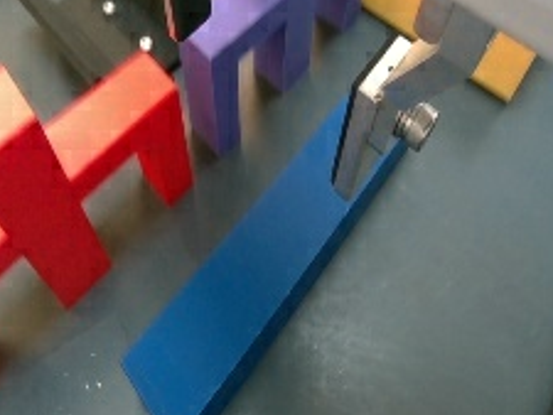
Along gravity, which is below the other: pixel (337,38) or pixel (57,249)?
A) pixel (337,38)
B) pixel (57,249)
A)

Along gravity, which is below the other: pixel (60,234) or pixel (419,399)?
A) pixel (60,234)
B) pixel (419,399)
B)

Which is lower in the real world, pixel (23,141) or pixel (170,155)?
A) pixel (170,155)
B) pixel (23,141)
A)

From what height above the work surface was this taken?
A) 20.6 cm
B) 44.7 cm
A)

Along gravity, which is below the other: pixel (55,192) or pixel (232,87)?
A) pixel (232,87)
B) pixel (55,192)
A)

